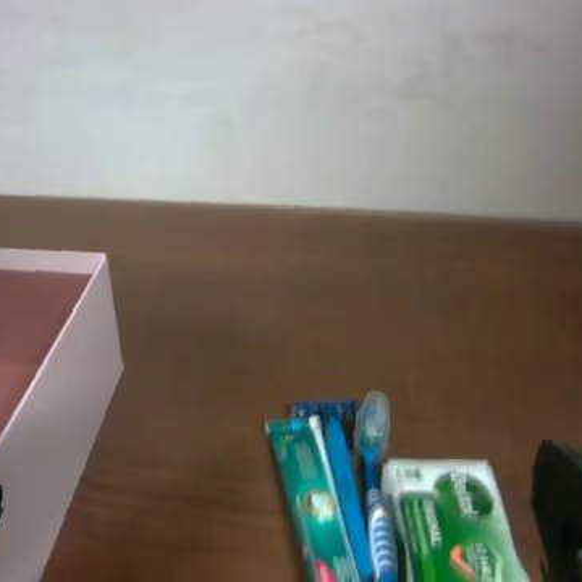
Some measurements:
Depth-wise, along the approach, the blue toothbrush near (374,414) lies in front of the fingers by 17.7 cm.
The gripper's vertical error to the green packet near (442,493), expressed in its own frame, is 12.2 cm down.
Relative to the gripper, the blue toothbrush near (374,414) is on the right.
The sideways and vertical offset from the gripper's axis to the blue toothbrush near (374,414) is 7.8 cm right and 12.2 cm down.
